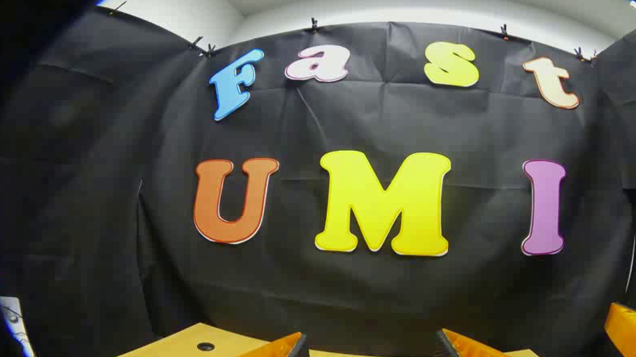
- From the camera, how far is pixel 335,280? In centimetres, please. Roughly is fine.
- 60 centimetres.
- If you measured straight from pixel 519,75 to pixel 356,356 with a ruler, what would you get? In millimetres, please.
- 1176 millimetres.
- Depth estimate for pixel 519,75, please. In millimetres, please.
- 653 millimetres.
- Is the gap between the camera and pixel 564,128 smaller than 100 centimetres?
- Yes.
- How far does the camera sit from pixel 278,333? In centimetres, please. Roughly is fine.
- 60 centimetres.
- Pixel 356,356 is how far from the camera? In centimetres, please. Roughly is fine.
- 50 centimetres.
